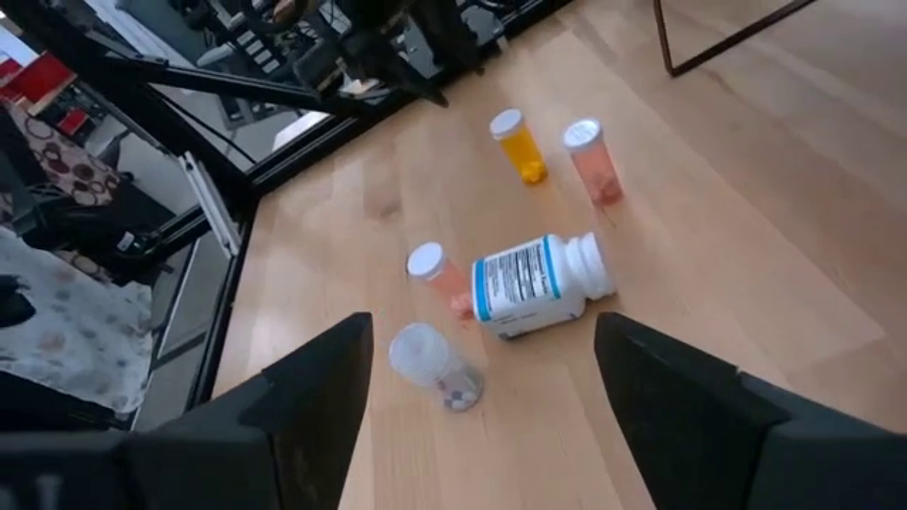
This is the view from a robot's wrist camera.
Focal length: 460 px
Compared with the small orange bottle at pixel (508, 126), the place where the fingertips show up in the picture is lower.
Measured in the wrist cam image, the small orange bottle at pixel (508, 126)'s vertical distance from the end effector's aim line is 24 millimetres up.
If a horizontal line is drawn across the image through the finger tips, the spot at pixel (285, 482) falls below it.
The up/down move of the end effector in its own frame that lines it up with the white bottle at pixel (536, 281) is 55 millimetres down.
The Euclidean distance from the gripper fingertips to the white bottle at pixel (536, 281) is 169 millimetres.
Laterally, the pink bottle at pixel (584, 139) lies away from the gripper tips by 75 millimetres right.
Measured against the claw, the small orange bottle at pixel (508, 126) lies right.
